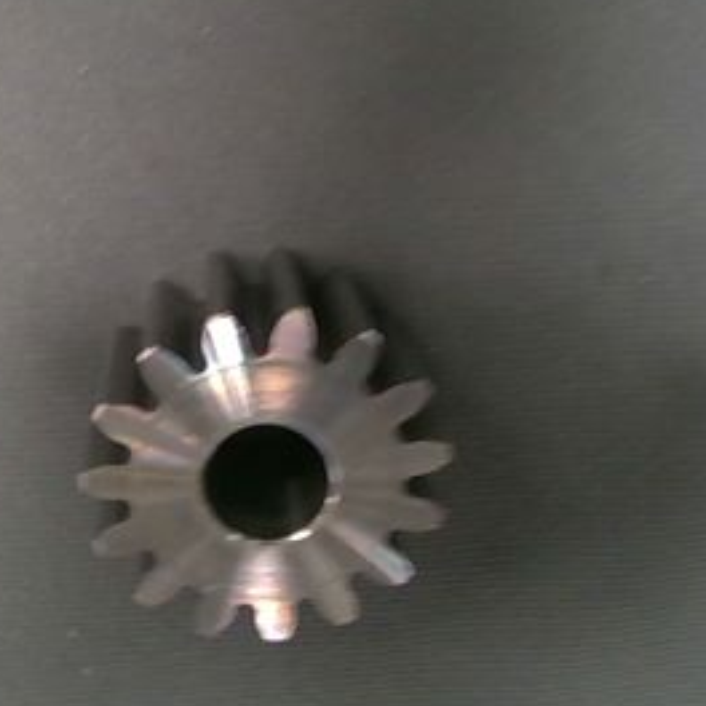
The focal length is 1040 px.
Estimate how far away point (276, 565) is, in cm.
11.9
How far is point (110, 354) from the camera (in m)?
0.14
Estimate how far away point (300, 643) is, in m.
0.15
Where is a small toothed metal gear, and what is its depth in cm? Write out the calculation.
Location: (263, 480)
Endpoints: (199, 628), (345, 278)
Span in the image = sqrt((345 - 199)^2 + (628 - 278)^2) = 379 px
Real span: about 4.5 cm
Depth = focal length * real span / span in the image = 1040 * 4.5 / 379 = 12.3 cm
